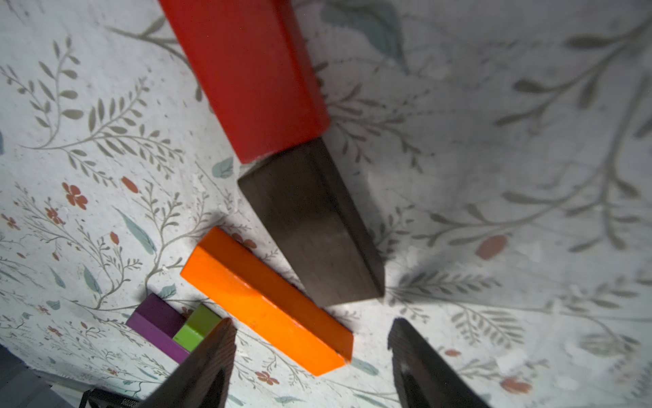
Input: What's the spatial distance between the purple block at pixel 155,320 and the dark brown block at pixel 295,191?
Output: 15.0 cm
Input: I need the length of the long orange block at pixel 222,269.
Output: 8.8 cm
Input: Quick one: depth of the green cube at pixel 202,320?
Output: 14.3 cm
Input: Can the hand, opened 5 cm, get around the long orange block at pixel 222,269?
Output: yep
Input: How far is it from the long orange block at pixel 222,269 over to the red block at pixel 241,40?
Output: 8.3 cm
